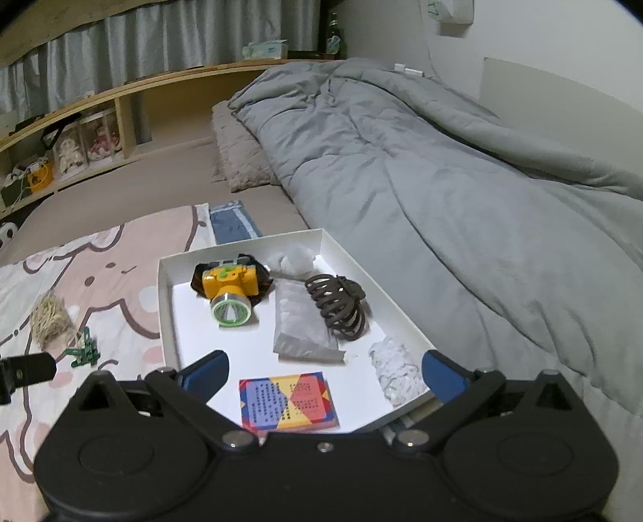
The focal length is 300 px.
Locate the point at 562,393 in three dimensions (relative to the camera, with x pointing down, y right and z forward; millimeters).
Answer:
(34, 69, 63)

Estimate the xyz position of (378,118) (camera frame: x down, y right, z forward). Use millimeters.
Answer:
(-365, 113, 607)

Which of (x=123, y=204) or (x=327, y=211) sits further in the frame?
(x=123, y=204)

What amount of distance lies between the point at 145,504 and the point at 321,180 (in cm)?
55.7

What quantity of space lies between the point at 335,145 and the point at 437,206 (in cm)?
32.1

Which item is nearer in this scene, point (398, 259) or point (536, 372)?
point (536, 372)

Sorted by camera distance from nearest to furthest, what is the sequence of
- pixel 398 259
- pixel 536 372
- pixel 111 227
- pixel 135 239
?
pixel 536 372
pixel 398 259
pixel 135 239
pixel 111 227

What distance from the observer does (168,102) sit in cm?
99.3

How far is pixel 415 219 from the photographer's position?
38.6 centimetres

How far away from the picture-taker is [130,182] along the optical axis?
0.753 meters

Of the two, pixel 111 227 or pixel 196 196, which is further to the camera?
pixel 196 196

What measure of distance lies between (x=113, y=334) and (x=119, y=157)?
89.7 centimetres

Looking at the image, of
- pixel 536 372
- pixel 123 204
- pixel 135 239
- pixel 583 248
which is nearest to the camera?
pixel 536 372

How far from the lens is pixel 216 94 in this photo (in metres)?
1.067

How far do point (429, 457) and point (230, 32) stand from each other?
1509 millimetres

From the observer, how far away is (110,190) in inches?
28.12

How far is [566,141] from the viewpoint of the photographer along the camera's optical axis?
491mm

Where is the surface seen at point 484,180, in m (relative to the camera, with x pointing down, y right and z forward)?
(-0.147, 0.232, 0.385)

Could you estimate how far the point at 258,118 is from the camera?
66.5 cm

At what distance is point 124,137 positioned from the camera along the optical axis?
81.3 cm

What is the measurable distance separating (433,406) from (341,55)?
1.446 metres

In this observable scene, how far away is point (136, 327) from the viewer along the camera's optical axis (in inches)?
13.90

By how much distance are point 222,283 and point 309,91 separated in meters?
0.616
